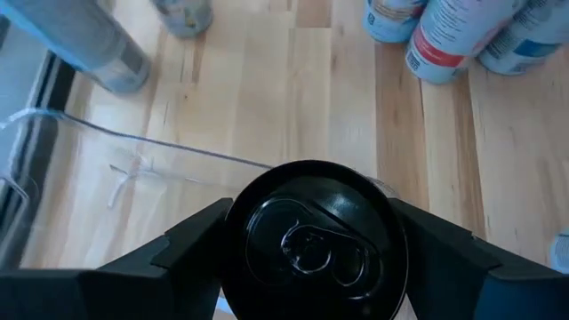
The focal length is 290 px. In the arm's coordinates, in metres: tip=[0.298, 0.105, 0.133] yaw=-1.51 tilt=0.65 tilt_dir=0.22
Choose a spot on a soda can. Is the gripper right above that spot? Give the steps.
Soda can: pixel (310, 240)
Where the gripper would land: (312, 212)
Error right in the image ~ 0.000 m
Error up in the image ~ -0.010 m
Image right, in the arm's axes = (cos(yaw), sin(yaw)) = (cos(-1.51), sin(-1.51)) = (0.061, -0.998)
Image up, in the arm's axes = (-sin(yaw), cos(yaw)) = (0.998, 0.061)
Move = error right * image right + error up * image up = 0.000 * (0.061, -0.998) + (-0.010) * (0.998, 0.061) = (-0.010, -0.001) m
Goal = tip + move = (0.298, 0.105) + (-0.010, -0.001) = (0.288, 0.104) m
Length of the move = sqrt((-0.010)**2 + (-0.001)**2) = 0.010 m
Lined up (within 0.02 m)? 0.010 < 0.02, so yes
